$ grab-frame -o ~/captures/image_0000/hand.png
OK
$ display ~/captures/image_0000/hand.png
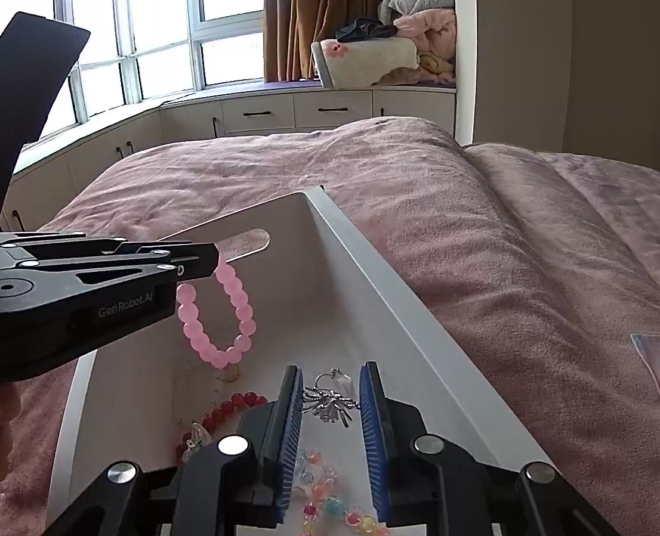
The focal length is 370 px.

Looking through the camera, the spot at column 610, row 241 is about 0.383 m away.
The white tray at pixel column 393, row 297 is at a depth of 0.165 m.
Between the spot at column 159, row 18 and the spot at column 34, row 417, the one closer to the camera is the spot at column 34, row 417.
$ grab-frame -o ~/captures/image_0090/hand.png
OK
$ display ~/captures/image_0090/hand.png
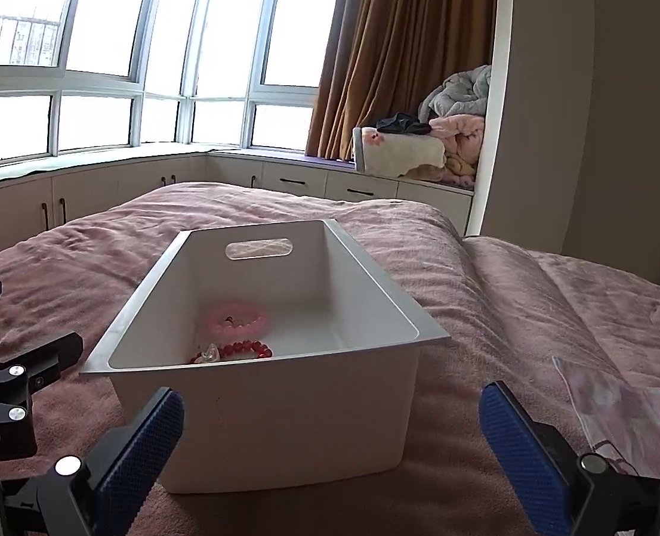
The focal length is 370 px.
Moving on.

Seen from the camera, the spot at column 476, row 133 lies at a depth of 1.624 m.
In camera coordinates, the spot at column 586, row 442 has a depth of 0.221 m.
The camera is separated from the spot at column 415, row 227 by 0.655 m.
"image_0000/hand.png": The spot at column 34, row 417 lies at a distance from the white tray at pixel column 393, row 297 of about 0.324 m.
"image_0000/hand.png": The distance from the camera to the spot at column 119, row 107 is 2.066 m.
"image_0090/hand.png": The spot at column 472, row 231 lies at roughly 1.606 m from the camera.
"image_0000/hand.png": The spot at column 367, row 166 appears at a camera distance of 0.516 m.
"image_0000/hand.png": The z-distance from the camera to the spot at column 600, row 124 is 1.162 m.
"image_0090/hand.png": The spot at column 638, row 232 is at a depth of 1.294 m.
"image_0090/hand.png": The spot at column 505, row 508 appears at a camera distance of 0.165 m.
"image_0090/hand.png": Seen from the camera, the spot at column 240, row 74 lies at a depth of 2.380 m.
